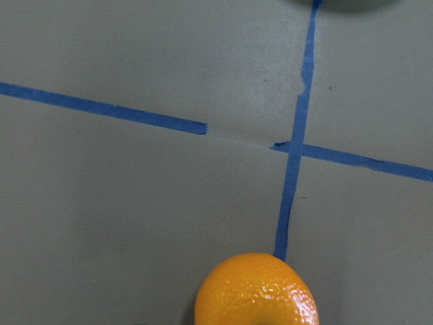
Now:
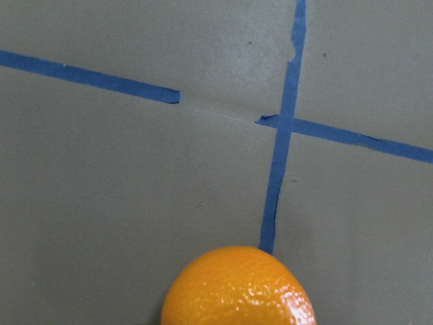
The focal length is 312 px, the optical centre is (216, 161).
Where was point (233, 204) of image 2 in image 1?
[251, 218]
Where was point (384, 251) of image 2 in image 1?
[384, 258]
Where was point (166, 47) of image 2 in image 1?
[195, 87]
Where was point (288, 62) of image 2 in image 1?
[298, 96]
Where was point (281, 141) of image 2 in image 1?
[292, 163]
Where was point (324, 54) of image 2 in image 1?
[330, 87]
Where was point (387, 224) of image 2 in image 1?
[386, 235]
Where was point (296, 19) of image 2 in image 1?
[305, 58]
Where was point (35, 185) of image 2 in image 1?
[94, 203]
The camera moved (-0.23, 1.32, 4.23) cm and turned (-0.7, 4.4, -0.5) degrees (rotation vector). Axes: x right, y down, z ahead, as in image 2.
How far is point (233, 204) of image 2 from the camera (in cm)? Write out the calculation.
Match in image 1: (251, 218)
Lens distortion: small
With the camera's turn undone = (251, 218) rotated by (0.7, -4.4, 0.5) degrees = (226, 214)
Parallax in y = 214 − 204 = 10 px
Pixels from centre = 214 − 161 = 53 px
Depth = (focal length × move down − pixels from centre × move ahead) ÷ parallax = (312 × 1.32 − 53 × 4.23) ÷ 10 = (411.84 − 224.19) ÷ 10 = 187.65 ÷ 10 = 18.8 cm
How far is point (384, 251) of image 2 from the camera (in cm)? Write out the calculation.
Match in image 1: (384, 258)
Lens distortion: small
With the camera's turn undone = (384, 258) rotated by (0.7, -4.4, 0.5) degrees = (353, 252)
Parallax in x = 353 − 384 = -31 px
Pixels from centre = 353 − 216 = 137 px
Depth = (focal length × move right − pixels from centre × move ahead) ÷ parallax = (312 × (-0.23) − 137 × 4.23) ÷ (-31) = (-71.76 − 579.51) ÷ (-31) = -651.27 ÷ (-31) = 21.0 cm
